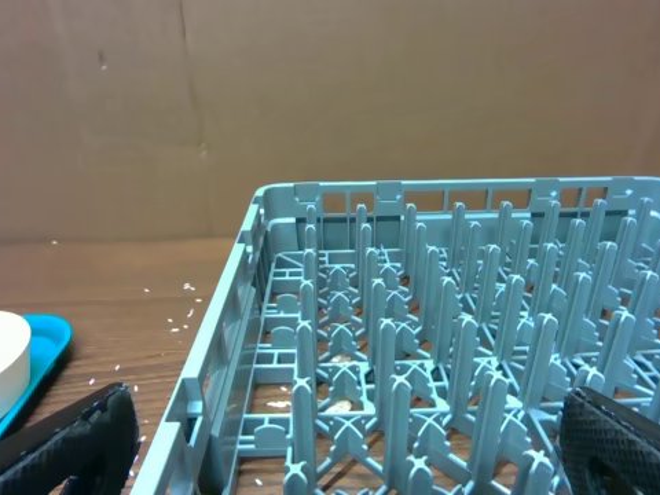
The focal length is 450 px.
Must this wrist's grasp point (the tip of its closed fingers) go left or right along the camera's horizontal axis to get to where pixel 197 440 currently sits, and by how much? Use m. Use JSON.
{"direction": "left", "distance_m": 0.066}

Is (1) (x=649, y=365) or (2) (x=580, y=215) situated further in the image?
(2) (x=580, y=215)

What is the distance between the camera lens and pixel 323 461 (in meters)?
0.29

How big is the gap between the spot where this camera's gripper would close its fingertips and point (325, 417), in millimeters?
217

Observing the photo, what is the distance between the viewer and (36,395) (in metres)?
0.36

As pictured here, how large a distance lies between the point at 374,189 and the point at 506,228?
0.502ft

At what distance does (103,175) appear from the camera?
596 millimetres

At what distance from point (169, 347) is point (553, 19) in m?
0.56

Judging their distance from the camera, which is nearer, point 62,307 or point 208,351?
point 208,351

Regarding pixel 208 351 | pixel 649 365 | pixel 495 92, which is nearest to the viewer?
pixel 208 351

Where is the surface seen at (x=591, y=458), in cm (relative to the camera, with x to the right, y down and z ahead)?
(4.9, 4.0, 8.1)

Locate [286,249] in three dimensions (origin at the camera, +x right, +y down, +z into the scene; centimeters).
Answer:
(-5.0, 0.2, 52.5)

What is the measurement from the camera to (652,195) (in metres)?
0.51

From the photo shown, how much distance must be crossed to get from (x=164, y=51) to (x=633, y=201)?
583mm

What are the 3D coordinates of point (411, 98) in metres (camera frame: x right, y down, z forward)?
(0.104, -0.189, 0.560)

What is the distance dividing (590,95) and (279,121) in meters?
0.40

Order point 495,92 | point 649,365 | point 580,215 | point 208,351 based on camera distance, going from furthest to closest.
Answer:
point 495,92
point 580,215
point 649,365
point 208,351

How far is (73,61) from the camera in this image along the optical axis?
53.3 centimetres

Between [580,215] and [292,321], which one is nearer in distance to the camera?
[292,321]

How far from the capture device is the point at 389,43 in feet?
1.74

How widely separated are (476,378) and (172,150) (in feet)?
1.51

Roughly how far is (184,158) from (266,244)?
0.20 meters

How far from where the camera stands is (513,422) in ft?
0.81

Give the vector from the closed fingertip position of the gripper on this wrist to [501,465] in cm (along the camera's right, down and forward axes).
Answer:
(10.1, 9.9, 17.3)

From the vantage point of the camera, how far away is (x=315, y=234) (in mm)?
493

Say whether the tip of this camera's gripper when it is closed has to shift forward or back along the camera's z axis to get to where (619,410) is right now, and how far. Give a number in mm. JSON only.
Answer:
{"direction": "back", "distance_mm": 18}

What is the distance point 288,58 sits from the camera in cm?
53.6
